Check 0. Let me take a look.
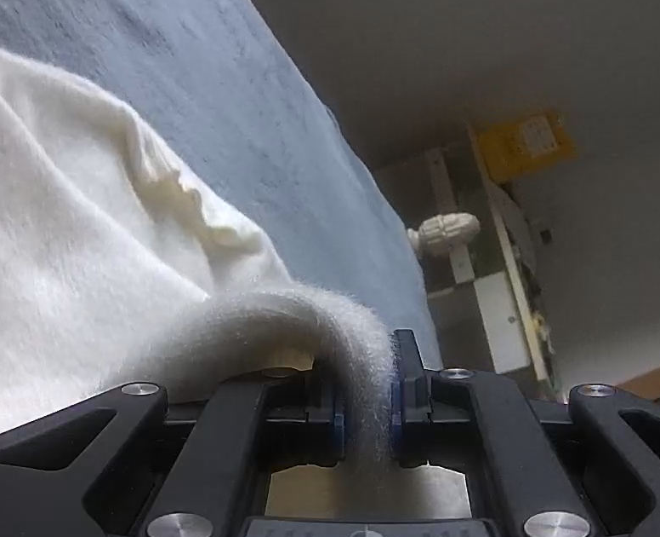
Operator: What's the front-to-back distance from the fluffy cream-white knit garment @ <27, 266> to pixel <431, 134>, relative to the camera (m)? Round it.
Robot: 1.7
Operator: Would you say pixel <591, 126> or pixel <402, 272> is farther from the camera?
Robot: pixel <591, 126>
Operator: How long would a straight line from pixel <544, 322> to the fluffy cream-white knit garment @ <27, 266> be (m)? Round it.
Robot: 1.8
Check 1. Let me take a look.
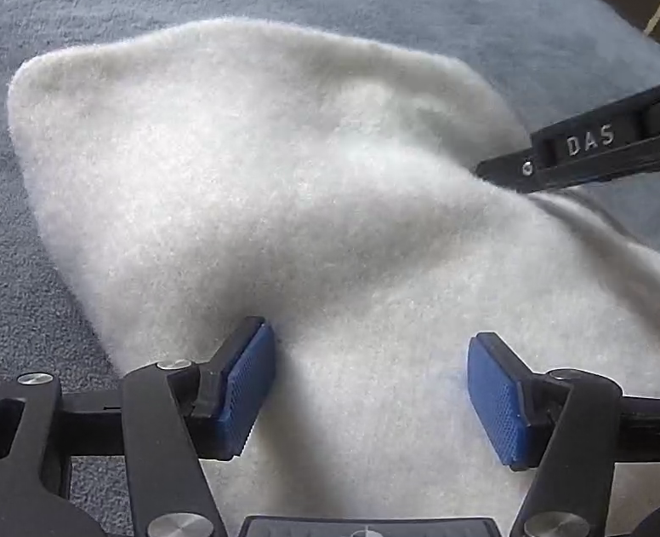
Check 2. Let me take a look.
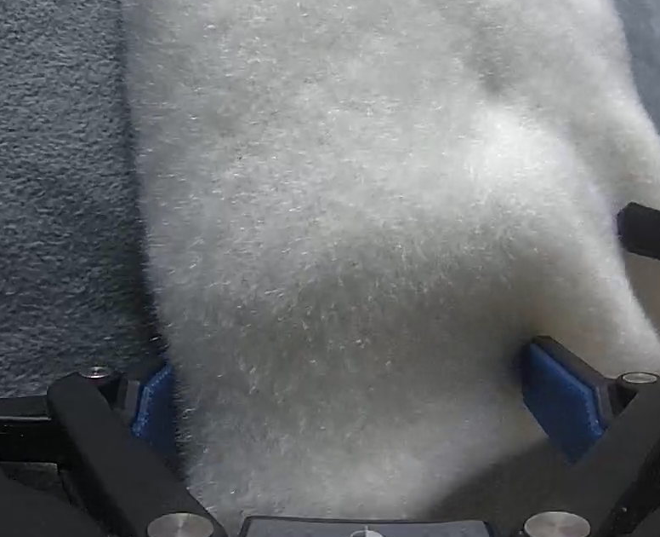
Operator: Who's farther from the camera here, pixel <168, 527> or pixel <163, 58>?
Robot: pixel <163, 58>
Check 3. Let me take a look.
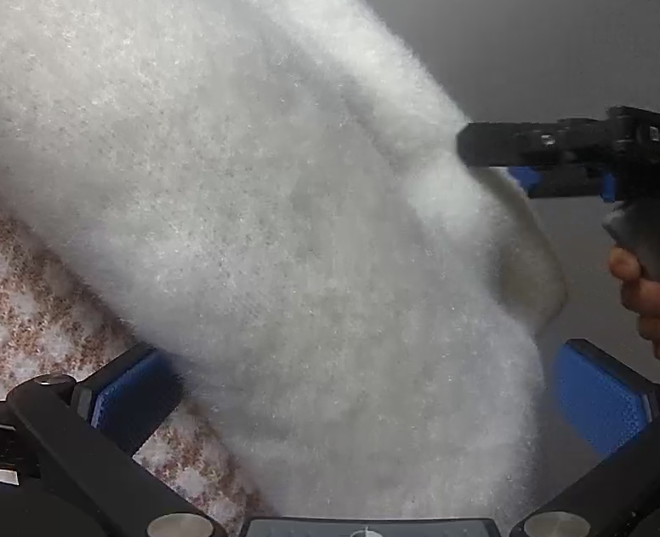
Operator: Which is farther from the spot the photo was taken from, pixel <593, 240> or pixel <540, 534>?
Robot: pixel <593, 240>
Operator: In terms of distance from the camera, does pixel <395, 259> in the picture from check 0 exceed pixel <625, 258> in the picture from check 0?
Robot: No
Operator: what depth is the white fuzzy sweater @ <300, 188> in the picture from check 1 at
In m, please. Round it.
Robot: 0.2
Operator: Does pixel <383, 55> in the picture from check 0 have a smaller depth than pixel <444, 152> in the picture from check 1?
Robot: No
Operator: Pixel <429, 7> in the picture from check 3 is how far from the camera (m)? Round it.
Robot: 1.3
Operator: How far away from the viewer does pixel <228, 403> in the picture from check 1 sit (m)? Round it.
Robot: 0.1
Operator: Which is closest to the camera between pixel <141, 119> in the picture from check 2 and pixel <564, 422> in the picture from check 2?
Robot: pixel <564, 422> in the picture from check 2
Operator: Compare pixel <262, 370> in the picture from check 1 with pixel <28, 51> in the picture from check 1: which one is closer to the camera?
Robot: pixel <262, 370> in the picture from check 1
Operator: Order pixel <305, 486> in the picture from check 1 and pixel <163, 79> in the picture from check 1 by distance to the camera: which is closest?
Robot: pixel <305, 486> in the picture from check 1
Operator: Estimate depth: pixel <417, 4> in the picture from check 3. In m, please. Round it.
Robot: 1.3
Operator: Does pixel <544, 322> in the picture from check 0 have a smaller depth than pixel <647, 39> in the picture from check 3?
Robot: No
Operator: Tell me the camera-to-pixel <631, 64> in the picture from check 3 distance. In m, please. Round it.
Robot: 1.3
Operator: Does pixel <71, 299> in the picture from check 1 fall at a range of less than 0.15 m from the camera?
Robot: No
